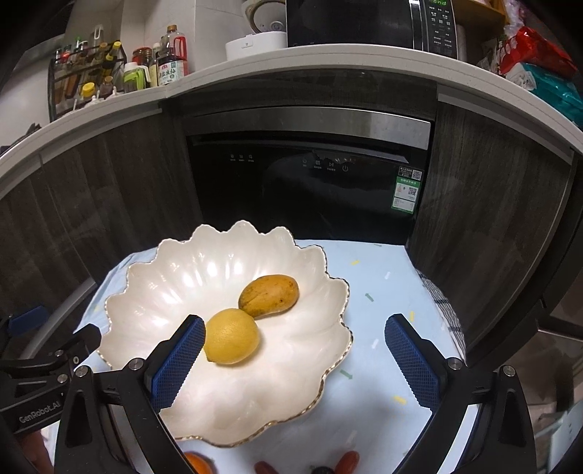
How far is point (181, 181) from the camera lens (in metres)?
0.602

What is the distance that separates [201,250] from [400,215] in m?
0.355

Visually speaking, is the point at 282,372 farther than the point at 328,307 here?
No

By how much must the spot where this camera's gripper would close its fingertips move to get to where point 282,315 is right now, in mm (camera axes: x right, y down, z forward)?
(-16, 42, 137)

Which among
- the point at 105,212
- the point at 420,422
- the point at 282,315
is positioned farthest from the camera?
the point at 105,212

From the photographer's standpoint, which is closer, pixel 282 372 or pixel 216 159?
pixel 282 372

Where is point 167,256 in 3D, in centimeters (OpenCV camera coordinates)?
(-18.3, 0.8, 28.4)

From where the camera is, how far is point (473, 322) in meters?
0.430

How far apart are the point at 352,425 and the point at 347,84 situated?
467mm

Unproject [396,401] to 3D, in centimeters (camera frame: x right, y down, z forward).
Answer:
(10.5, 15.5, 17.5)

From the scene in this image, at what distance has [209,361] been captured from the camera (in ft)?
0.655

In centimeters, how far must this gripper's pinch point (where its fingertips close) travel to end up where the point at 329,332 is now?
9.6

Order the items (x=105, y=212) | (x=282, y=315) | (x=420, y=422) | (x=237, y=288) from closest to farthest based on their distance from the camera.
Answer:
(x=420, y=422)
(x=282, y=315)
(x=237, y=288)
(x=105, y=212)

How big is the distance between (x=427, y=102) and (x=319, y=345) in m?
0.381

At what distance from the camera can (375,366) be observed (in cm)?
21.2

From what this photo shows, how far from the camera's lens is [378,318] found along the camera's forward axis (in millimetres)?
261

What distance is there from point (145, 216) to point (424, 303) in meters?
0.669

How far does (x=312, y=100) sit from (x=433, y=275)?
434 mm

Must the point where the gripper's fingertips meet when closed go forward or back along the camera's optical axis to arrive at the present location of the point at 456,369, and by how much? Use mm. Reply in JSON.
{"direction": "back", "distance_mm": 71}

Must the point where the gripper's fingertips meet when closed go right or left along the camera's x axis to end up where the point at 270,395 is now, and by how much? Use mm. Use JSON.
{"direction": "left", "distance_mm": 25}

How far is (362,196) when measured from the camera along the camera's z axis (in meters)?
0.411

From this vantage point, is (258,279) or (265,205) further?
(265,205)

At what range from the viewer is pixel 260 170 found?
0.482m

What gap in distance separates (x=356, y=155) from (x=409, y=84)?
167mm

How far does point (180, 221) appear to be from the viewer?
2.126 ft

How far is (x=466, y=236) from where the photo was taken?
342mm

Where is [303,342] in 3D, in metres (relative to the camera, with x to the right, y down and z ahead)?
(0.009, 0.100, 0.231)
